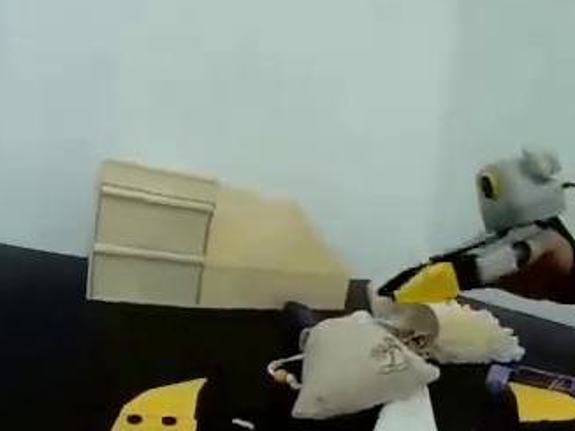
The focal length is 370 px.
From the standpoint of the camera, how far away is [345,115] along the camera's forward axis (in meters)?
0.75

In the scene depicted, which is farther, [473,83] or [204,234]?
[473,83]

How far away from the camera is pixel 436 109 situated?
2.828 ft

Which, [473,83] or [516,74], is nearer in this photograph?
[516,74]

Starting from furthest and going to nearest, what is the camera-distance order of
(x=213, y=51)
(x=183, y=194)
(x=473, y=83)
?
(x=473, y=83)
(x=213, y=51)
(x=183, y=194)

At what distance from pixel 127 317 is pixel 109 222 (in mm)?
98

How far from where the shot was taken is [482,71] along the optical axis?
78.0 cm

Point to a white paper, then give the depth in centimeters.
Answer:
(407,428), 20.2 centimeters

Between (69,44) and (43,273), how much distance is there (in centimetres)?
34.5

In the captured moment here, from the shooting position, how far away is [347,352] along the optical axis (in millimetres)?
235

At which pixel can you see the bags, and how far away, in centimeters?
(354, 361), 22.6 centimeters

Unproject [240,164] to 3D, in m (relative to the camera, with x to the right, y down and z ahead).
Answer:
(-0.085, -0.089, 0.648)

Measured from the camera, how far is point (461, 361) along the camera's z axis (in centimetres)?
34.0

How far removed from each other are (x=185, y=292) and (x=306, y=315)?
14.4 cm

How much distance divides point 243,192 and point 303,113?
21.7 centimetres

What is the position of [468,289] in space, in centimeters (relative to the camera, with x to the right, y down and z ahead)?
(14.1, 5.9, 26.3)

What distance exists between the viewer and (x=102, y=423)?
165 mm

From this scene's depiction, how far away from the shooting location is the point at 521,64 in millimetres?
688

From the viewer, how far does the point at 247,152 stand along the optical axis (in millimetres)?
653
